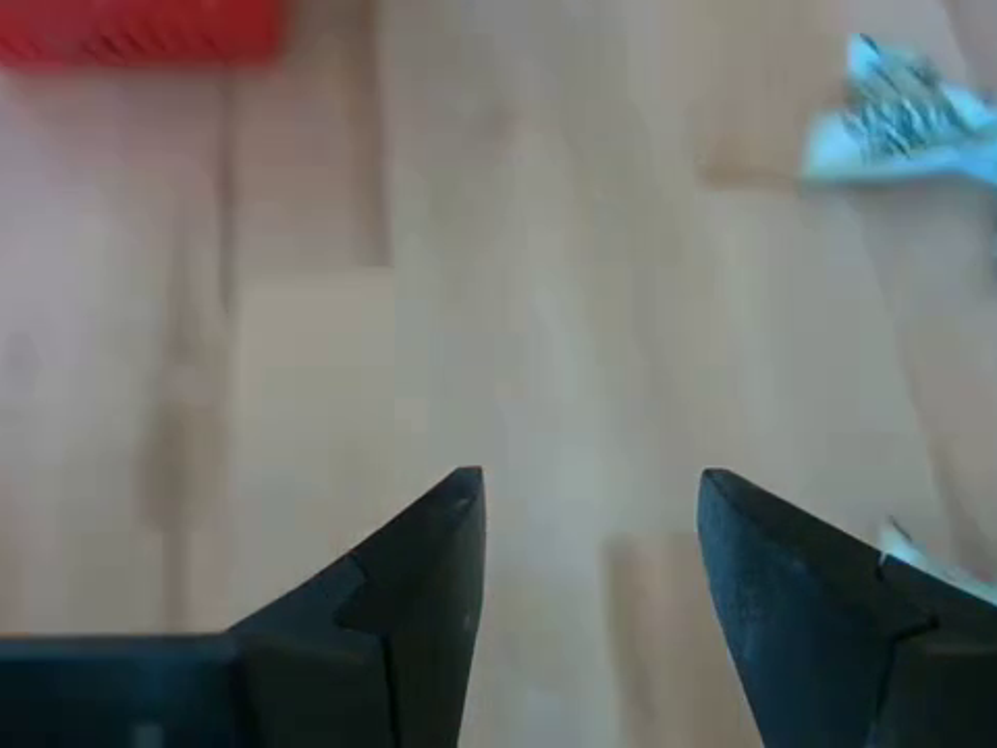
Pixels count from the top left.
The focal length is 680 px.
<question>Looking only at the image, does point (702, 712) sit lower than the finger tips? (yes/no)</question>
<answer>yes</answer>
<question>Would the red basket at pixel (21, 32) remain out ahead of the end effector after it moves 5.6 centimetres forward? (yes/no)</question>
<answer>yes</answer>
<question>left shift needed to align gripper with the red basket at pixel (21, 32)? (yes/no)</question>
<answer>yes</answer>
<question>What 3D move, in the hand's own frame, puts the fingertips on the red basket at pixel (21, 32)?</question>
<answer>left 15.0 centimetres, up 8.3 centimetres, forward 10.5 centimetres</answer>
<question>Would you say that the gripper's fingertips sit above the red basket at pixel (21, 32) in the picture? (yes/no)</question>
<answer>no</answer>
